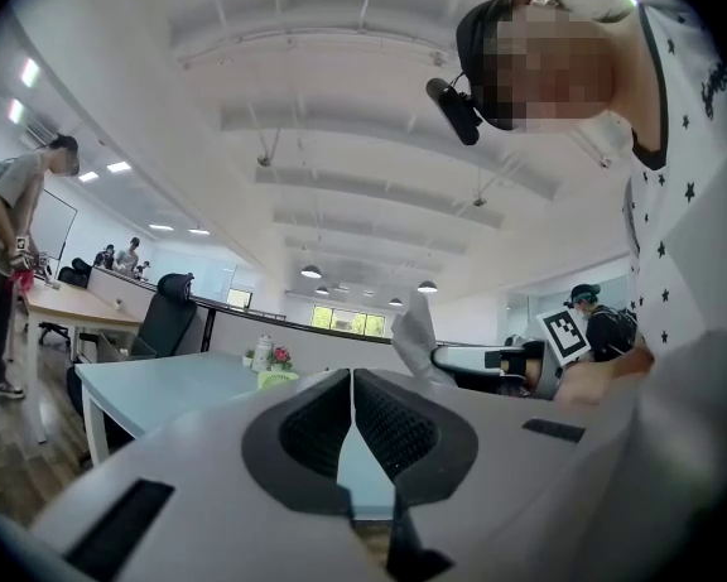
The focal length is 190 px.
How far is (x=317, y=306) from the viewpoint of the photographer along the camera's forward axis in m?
6.329

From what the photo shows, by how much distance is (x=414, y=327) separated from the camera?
22.9 cm

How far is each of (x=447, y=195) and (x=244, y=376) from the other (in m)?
3.831

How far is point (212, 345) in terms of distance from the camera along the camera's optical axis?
0.913 metres

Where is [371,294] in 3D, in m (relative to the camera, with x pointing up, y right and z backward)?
(-0.132, 0.283, -6.543)

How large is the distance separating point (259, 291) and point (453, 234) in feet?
17.383

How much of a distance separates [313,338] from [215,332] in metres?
0.601

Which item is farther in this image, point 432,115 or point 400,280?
point 400,280

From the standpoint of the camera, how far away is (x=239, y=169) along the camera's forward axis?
256.2cm

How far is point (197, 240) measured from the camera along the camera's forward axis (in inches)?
157.16

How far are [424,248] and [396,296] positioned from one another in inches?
88.33

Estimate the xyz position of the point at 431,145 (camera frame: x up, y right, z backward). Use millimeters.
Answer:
(1887, 930, -2050)

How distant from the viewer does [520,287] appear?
122.53 inches

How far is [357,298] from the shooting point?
6.550 meters

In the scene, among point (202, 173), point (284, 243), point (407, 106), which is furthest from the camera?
point (284, 243)

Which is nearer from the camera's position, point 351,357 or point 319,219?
point 351,357

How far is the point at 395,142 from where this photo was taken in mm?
2023

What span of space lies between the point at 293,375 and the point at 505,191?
384.4 centimetres

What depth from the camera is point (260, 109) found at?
1641mm

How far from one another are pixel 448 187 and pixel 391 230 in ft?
5.988

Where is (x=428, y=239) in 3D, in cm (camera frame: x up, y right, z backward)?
(128.5, 165.2, -459.2)

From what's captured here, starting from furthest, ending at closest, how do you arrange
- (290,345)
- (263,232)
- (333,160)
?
(263,232), (333,160), (290,345)

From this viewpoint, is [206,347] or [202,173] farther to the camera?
[202,173]
